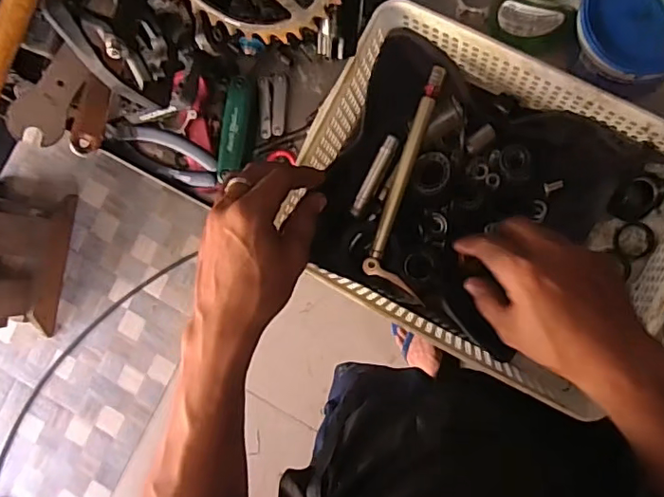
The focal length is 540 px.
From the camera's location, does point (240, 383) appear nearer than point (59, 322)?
Yes

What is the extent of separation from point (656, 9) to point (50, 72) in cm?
55.0

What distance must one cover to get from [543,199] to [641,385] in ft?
0.72

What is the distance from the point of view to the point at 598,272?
14.22 inches

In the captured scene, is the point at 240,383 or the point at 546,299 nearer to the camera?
the point at 546,299

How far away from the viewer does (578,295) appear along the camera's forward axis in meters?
0.35

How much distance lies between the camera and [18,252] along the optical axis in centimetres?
139.5

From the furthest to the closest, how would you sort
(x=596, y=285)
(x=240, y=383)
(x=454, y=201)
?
(x=454, y=201)
(x=240, y=383)
(x=596, y=285)

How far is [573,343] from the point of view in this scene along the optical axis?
346 millimetres

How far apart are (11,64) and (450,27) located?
44.0 cm

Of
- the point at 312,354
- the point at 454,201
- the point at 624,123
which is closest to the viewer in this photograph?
the point at 624,123

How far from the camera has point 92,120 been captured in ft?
1.85

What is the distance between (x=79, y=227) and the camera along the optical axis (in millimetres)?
1544

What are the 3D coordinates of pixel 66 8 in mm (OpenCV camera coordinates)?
(-189, -172, 412)

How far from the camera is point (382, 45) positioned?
508 mm

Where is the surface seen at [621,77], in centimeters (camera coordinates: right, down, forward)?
(23.8, -14.0, 43.5)

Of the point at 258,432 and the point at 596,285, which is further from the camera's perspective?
the point at 258,432

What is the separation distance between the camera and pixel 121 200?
1.52m

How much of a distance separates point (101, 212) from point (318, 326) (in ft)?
2.22

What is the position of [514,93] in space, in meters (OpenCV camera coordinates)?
(0.170, -0.144, 0.498)

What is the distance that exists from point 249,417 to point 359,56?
3.750ft

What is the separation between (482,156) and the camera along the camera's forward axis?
0.52 metres

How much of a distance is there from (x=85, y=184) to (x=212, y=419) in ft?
4.29
